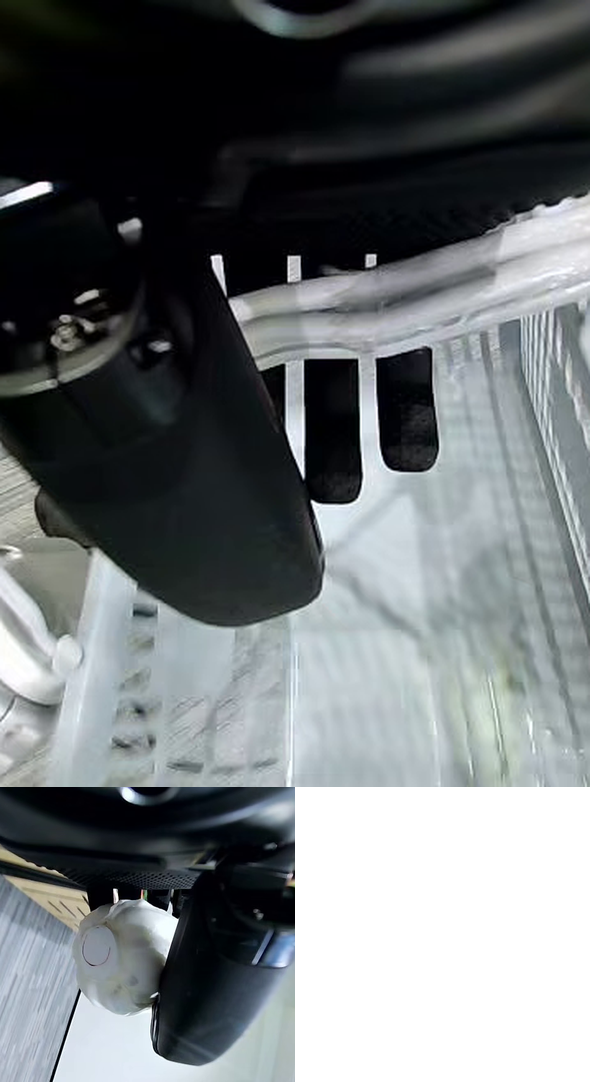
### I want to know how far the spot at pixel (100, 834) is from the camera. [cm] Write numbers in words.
five centimetres

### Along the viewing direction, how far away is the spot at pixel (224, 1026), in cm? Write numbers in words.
six centimetres

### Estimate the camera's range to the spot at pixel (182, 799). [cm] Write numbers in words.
four centimetres

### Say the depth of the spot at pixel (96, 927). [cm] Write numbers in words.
ten centimetres

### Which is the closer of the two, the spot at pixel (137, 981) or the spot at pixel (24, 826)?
the spot at pixel (24, 826)

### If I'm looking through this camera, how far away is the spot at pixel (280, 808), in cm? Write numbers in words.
four centimetres

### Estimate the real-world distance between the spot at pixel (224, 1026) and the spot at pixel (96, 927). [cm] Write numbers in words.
seven centimetres

